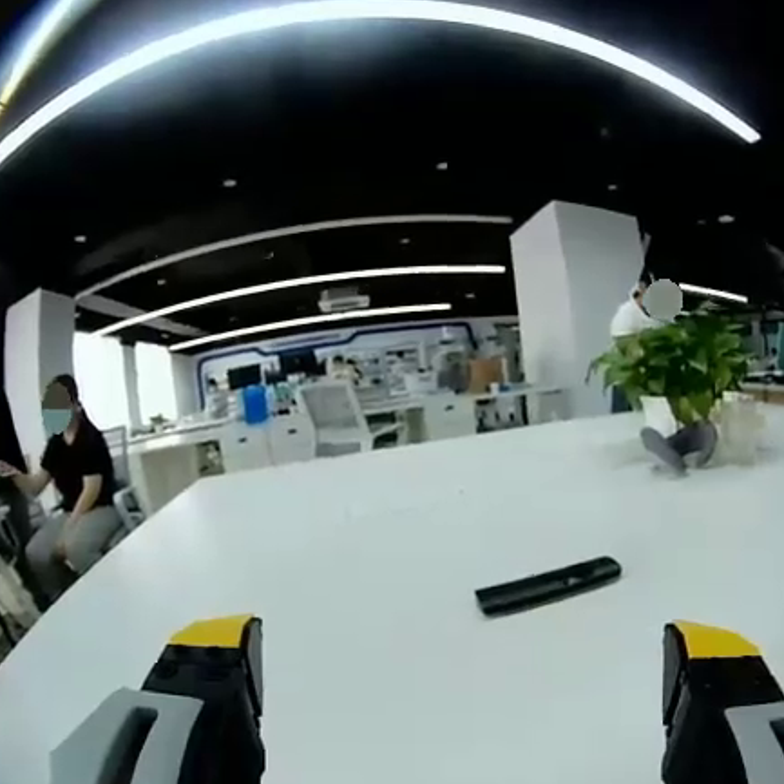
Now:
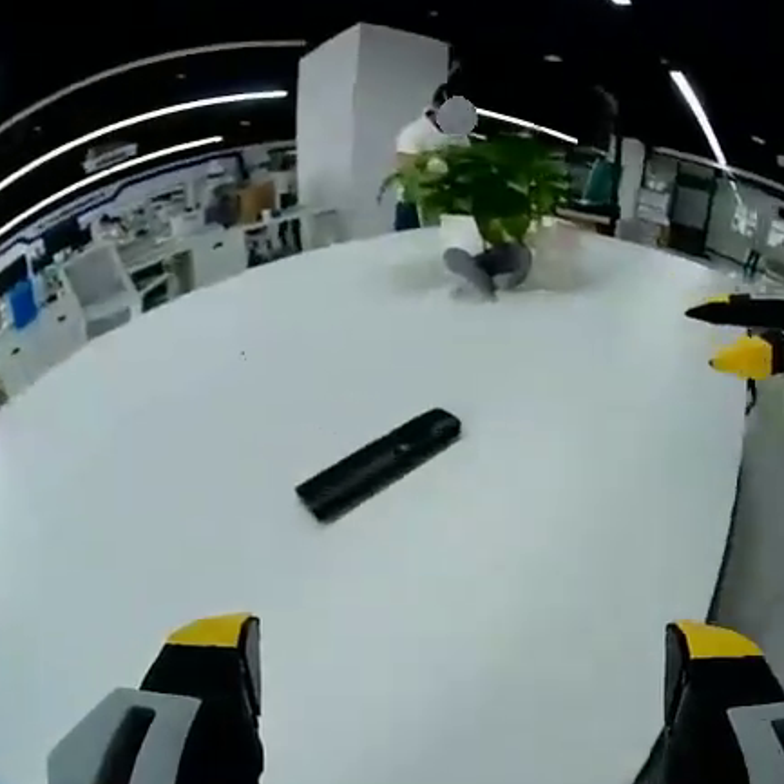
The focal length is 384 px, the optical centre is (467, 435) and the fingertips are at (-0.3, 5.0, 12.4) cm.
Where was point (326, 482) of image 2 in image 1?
[500, 591]
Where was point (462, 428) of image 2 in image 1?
[623, 573]
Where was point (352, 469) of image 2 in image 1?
[523, 587]
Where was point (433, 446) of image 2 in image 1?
[595, 582]
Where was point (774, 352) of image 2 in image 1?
out of view
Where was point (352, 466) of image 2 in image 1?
[524, 585]
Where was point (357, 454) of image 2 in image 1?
[530, 578]
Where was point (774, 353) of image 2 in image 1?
out of view
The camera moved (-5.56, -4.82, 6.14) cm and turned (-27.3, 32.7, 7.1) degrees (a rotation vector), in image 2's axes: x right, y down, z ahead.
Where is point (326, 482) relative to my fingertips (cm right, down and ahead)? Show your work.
In image 1: (500, 591)
Lens distortion: too large to triangulate
Depth by eye ≈ 27.2 cm
Right of the camera ≈ -10.6 cm
Down from the camera ≈ 3.5 cm
Offset = (right, down, depth) - fingertips = (-10.6, 3.5, 27.2) - (-0.3, 5.0, 12.4) = (-10.3, -1.5, 14.8) cm
Between the fingers? no
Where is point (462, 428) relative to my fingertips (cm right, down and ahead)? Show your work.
In image 1: (623, 573)
Lens distortion: too large to triangulate
Depth by eye ≈ 34.8 cm
Right of the camera = (x - centre x) * depth / focal length = (462 - 467) * 34.8 / 384 = -0.5 cm
Down from the camera = (y - centre y) * depth / focal length = (428 - 435) * 34.8 / 384 = -0.6 cm
Offset = (right, down, depth) - fingertips = (-0.5, -0.6, 34.8) - (-0.3, 5.0, 12.4) = (-0.2, -5.6, 22.4) cm
Between the fingers? no
